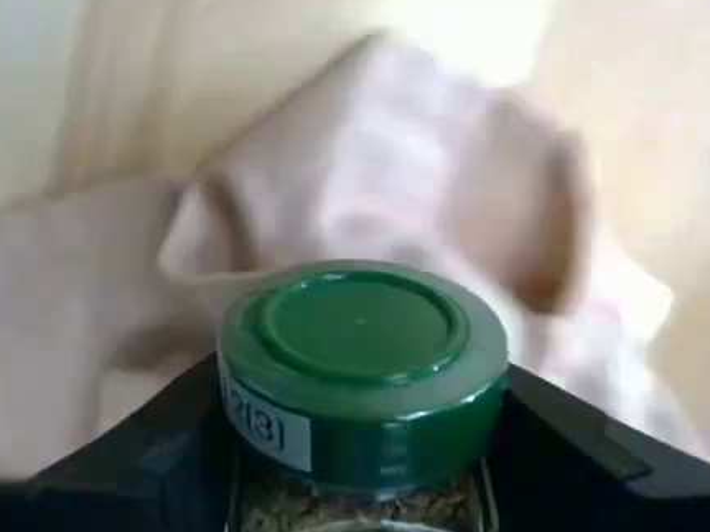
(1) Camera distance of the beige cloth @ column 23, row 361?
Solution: Looks like 13.1 cm.
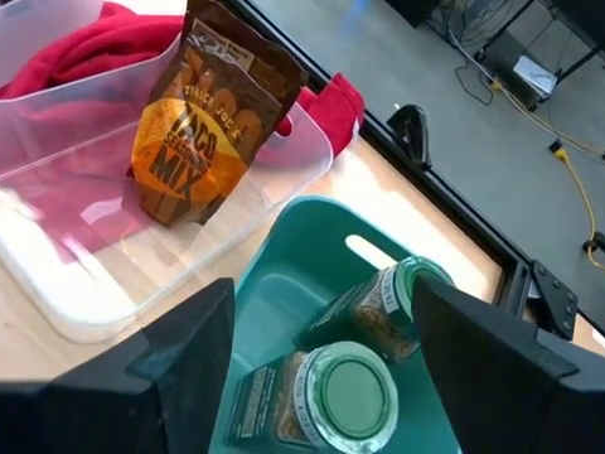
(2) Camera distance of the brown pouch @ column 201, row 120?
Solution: Looks like 23.3 cm.
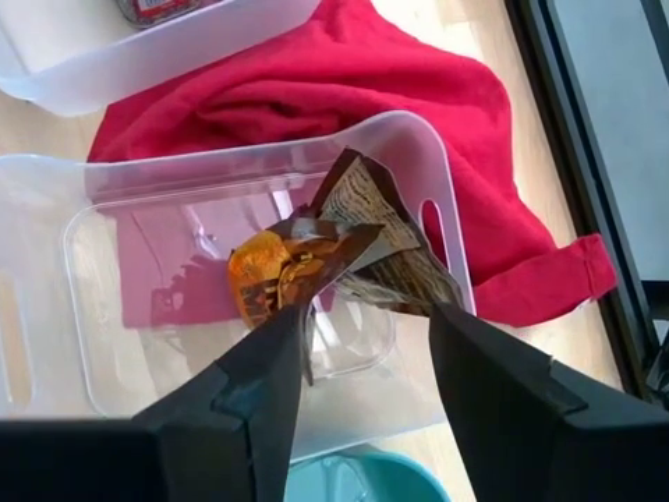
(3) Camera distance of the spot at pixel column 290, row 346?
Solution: Looks like 8.7 cm.
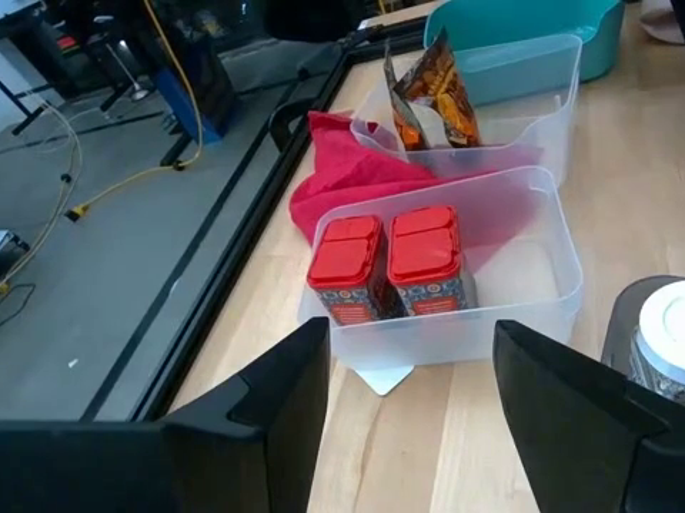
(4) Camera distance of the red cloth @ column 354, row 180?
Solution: Looks like 44.4 cm.
